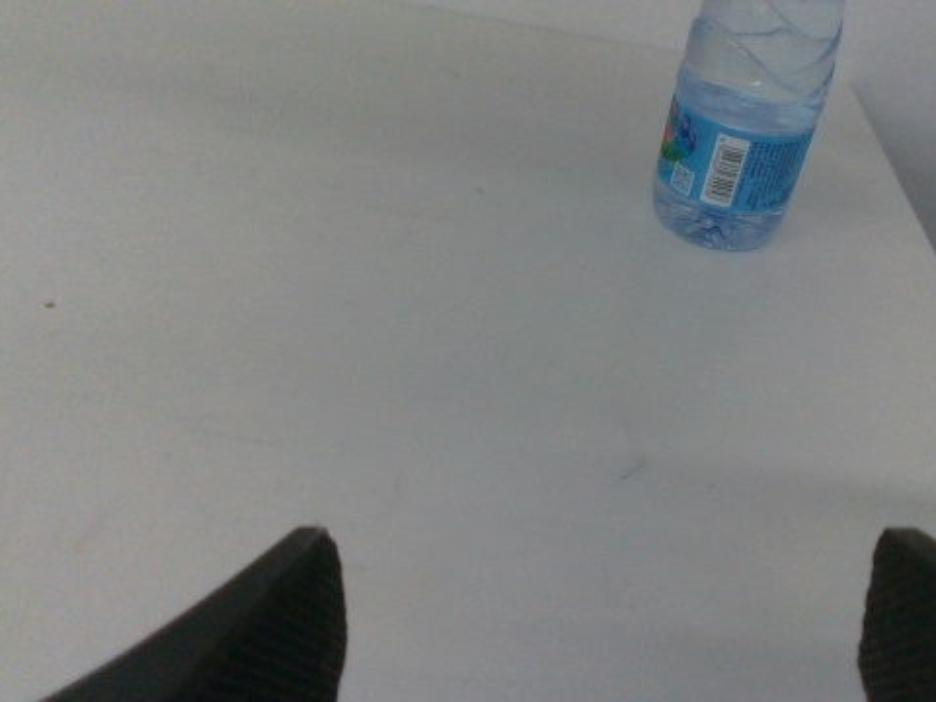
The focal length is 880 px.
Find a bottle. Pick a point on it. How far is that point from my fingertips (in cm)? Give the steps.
Where the fingertips would meet: at (605, 593), depth: about 11.9 cm
Bottle: at (761, 51), depth: about 37.4 cm
Forward = object depth - fingertip depth = 37.4 - 11.9 = 25.5 cm
Right of the fingertips: about 8.2 cm
Down from the fingertips: about -16.1 cm
Distance = sqrt(forward^2 + right^2 + down^2) = sqrt(25.5^2 + 8.2^2 + (-16.1)^2) = 31.3 cm
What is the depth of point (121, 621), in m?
0.23
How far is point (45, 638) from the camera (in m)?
0.22
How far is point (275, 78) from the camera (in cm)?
48.6
